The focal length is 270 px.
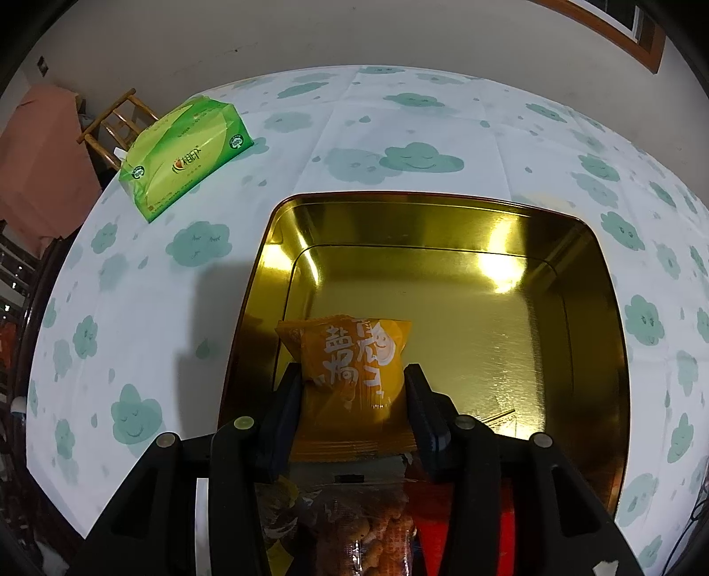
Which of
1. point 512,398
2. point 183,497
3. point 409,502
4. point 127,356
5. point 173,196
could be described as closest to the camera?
point 183,497

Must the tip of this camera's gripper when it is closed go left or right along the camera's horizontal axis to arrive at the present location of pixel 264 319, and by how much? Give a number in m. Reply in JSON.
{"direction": "left", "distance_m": 0.041}

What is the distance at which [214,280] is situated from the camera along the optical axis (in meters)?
0.17

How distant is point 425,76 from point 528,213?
32.1 cm

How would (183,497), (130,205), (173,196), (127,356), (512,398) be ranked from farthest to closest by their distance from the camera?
(130,205) → (173,196) → (127,356) → (512,398) → (183,497)

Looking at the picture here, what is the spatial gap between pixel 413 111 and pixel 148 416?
0.36 m

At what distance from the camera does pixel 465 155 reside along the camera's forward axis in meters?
0.20

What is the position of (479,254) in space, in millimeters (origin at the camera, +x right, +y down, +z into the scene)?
(78, -29, 155)

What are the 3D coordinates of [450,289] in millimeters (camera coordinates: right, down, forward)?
(57, -7, 151)

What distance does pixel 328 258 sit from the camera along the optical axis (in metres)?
0.16

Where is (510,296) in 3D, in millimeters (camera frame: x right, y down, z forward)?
(95, -3, 146)

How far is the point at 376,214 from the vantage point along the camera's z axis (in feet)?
0.44

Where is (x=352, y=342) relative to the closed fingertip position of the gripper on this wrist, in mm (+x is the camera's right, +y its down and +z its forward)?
(0, -19, -25)

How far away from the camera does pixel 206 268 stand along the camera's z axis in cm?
17.8

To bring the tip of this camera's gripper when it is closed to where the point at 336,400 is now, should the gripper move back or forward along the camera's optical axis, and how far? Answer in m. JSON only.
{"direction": "back", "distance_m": 0.037}

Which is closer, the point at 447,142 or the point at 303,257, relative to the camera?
the point at 303,257

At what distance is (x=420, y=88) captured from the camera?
0.858 feet

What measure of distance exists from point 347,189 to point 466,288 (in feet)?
0.37

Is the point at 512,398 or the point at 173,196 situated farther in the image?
the point at 173,196

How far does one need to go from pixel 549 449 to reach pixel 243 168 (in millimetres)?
284

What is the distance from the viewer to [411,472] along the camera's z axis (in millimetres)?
97

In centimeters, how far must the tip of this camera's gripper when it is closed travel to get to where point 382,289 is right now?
5.1

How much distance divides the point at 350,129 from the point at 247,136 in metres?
0.10

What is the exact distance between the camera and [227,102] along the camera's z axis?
1.010 ft

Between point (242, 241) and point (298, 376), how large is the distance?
12.7cm

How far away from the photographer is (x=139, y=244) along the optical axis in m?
0.20
